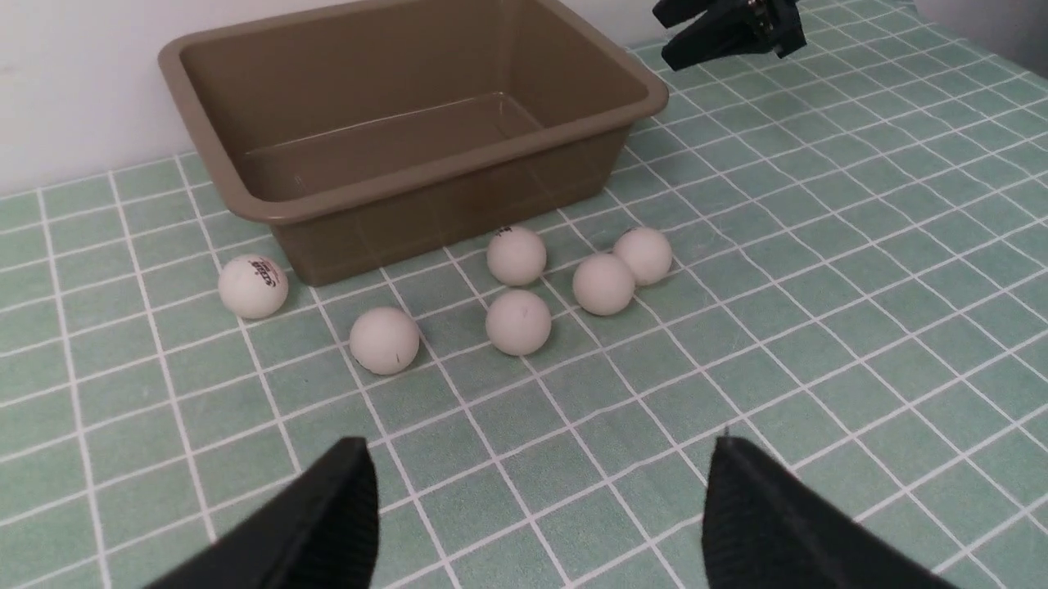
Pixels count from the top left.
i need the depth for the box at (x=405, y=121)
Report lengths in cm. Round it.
It's about 64 cm away.
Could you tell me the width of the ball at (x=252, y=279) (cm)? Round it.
It's about 4 cm across.
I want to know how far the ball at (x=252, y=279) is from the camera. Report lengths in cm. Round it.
It's about 44 cm away.
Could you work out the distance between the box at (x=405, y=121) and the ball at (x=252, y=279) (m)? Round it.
approx 0.25 m
